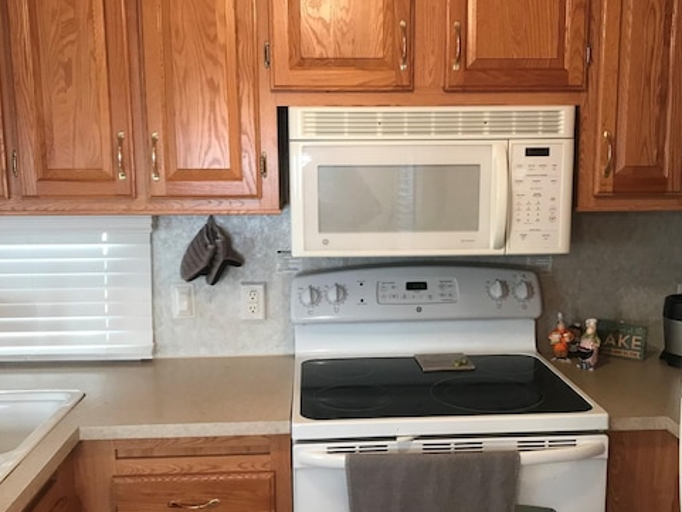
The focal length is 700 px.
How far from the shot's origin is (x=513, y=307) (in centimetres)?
218

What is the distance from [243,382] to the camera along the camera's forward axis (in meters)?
2.01

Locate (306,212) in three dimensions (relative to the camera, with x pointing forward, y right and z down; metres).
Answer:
(1.86, -0.09, -0.12)

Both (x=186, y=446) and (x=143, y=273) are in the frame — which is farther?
(x=143, y=273)

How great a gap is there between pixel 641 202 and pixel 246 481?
1.31 meters

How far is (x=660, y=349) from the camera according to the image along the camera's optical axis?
7.54ft

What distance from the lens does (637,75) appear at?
74.0 inches

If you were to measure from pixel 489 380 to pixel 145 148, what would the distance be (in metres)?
1.15

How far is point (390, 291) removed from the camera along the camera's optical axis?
7.12ft

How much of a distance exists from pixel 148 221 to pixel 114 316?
1.06ft

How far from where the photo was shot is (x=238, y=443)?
172cm

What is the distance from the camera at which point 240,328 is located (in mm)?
2263

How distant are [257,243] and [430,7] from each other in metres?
0.88

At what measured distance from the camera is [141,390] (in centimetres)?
195

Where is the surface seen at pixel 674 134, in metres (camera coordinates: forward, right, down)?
(1.90, 0.91, -0.33)

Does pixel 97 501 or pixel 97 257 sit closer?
pixel 97 501

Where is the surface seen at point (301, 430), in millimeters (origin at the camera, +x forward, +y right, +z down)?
(1673, -95, 417)

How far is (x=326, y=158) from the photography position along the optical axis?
1.85 metres

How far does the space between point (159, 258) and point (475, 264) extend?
3.29ft

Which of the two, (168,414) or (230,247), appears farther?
(230,247)

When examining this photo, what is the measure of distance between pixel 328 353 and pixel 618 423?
877mm
